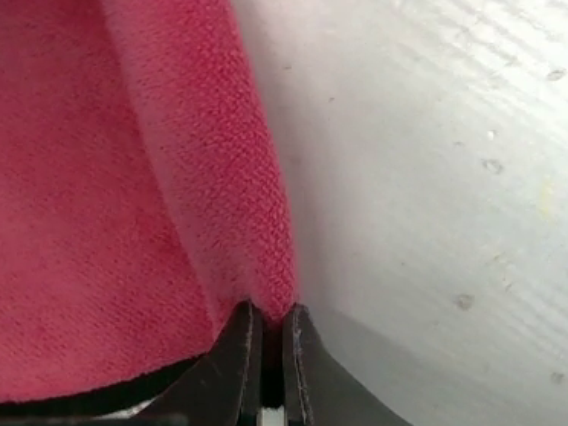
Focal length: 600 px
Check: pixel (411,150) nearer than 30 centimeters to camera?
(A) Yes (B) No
A
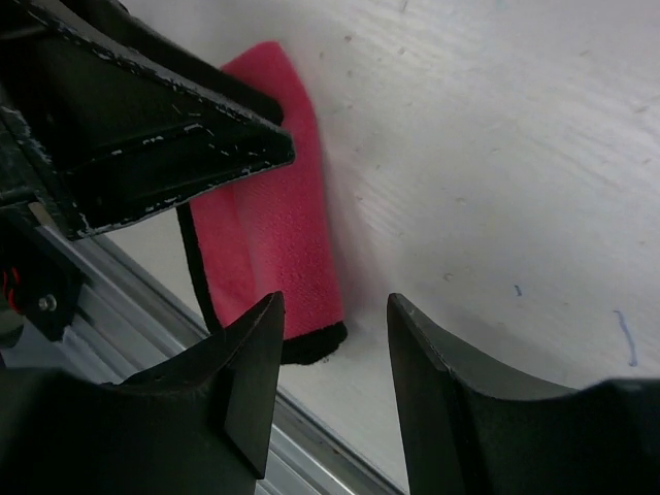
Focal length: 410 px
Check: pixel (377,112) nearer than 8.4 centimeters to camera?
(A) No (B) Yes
A
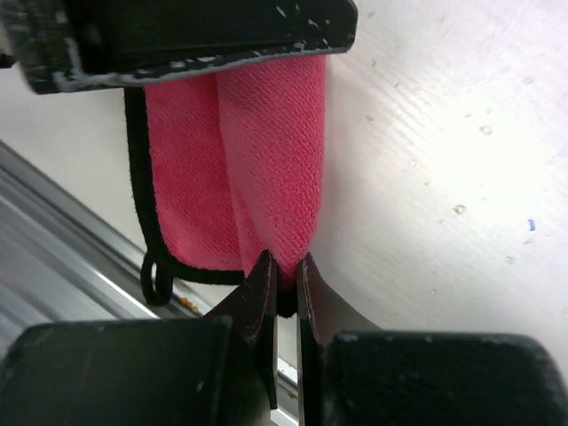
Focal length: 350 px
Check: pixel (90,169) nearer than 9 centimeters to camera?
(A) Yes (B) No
B
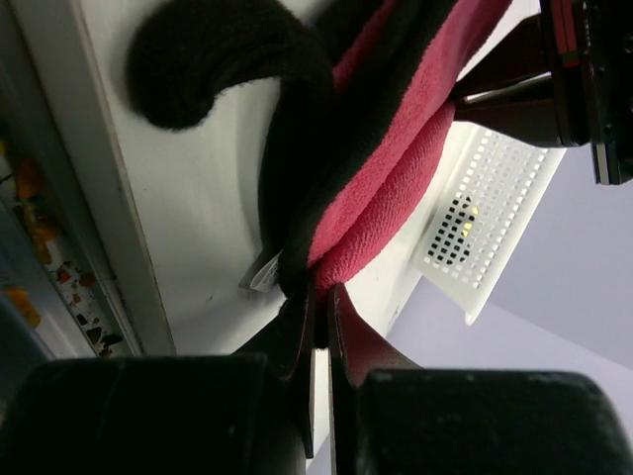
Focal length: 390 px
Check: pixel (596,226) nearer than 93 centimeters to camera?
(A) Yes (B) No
A
